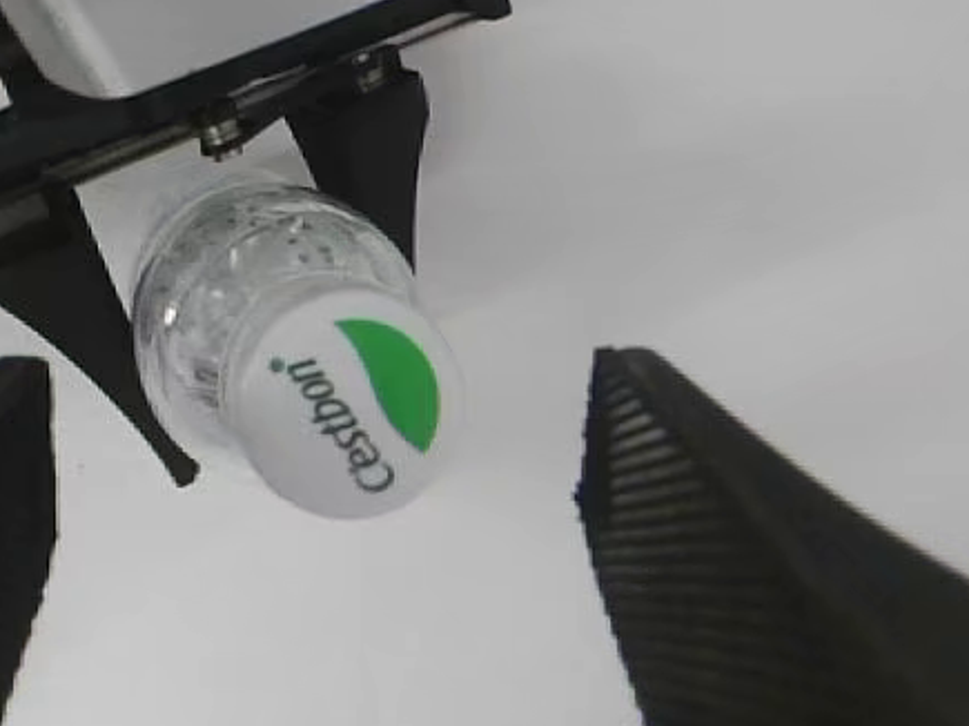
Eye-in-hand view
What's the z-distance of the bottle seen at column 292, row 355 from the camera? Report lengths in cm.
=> 13.8 cm, roughly.
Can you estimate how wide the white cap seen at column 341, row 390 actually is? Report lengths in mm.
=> Looks like 29 mm.
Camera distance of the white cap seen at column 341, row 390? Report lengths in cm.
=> It's 14.0 cm away.
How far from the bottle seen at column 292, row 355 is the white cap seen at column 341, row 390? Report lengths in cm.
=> Best guess: 0.8 cm.
